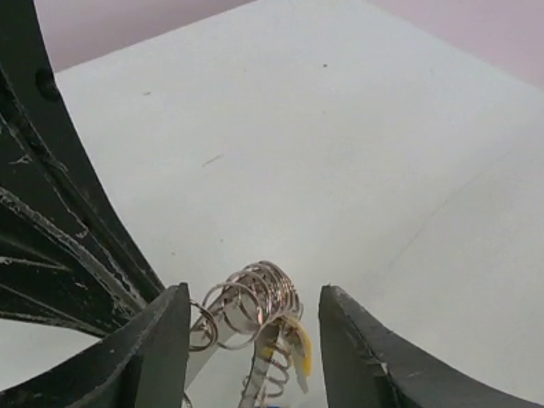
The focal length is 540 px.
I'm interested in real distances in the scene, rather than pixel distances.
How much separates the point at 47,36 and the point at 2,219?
0.578 metres

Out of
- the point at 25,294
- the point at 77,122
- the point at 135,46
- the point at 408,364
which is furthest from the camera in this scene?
the point at 135,46

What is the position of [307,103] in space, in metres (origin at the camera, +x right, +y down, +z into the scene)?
(0.039, -0.111, 0.611)

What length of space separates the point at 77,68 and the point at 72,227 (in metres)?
0.550

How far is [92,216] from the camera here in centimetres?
15.6

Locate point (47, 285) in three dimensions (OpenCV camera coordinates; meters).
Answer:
(-0.067, 0.024, 0.158)

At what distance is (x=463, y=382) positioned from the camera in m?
0.083

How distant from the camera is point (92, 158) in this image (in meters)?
0.531

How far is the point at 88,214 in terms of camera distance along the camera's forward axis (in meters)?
0.156

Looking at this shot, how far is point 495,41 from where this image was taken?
673 millimetres

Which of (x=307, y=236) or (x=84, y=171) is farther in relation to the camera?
(x=307, y=236)

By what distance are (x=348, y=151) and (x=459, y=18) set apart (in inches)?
10.90

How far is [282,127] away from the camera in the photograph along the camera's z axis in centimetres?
57.9

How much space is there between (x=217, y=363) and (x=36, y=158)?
0.273 metres

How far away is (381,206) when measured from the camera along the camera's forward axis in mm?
503

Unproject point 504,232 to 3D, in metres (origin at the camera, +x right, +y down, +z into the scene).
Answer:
(0.208, 0.026, 0.483)

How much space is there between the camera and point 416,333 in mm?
408

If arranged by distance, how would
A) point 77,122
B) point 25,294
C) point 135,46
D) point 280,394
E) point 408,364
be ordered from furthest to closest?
point 135,46, point 77,122, point 280,394, point 25,294, point 408,364

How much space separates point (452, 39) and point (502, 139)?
0.201 meters

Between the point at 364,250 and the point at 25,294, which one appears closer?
the point at 25,294

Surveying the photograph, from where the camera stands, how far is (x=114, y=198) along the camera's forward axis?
0.495 meters

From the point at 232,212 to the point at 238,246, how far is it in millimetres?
41

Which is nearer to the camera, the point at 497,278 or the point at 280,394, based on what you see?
the point at 280,394
